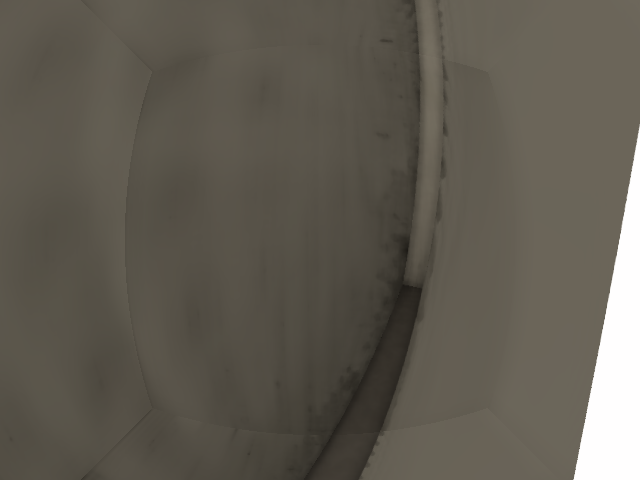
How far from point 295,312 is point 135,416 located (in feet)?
0.55

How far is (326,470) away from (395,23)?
1.13 meters

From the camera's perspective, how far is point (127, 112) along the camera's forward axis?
0.07 metres

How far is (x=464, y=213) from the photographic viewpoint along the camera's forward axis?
0.09m

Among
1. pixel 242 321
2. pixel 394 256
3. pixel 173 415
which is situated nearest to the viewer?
pixel 173 415

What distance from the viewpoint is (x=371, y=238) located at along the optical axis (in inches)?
17.90

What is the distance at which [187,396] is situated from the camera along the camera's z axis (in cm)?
11.7

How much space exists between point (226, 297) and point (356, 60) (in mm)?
311

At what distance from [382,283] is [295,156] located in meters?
0.55

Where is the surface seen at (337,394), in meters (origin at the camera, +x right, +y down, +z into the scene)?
(0.038, 0.335, 0.466)

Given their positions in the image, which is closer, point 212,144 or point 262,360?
point 212,144

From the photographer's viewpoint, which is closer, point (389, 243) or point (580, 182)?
point (580, 182)

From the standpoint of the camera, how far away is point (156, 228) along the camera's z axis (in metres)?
0.10

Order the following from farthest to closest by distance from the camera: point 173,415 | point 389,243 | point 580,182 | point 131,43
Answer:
point 389,243
point 173,415
point 131,43
point 580,182

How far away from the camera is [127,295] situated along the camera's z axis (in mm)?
84

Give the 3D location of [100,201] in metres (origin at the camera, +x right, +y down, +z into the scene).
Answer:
(-0.084, -0.015, 0.068)

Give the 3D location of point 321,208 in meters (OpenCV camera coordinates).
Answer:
(0.001, -0.031, 0.244)

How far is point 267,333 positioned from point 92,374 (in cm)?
14.0

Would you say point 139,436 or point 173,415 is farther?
point 173,415

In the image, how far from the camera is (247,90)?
0.13m

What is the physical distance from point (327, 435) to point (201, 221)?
2.044 feet

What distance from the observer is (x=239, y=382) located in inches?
6.47

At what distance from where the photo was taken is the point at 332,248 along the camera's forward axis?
0.944 ft
